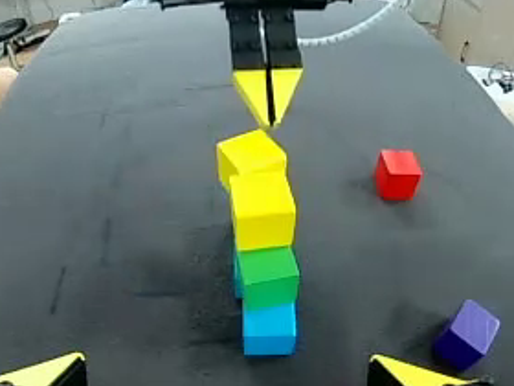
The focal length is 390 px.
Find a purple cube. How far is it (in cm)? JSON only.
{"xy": [470, 331], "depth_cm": 19.6}
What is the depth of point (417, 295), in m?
0.25
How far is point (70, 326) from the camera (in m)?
0.25
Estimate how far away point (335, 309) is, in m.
0.25
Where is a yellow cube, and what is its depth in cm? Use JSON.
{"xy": [263, 203], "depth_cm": 19.5}
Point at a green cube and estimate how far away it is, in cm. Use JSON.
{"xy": [270, 276], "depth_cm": 20.0}
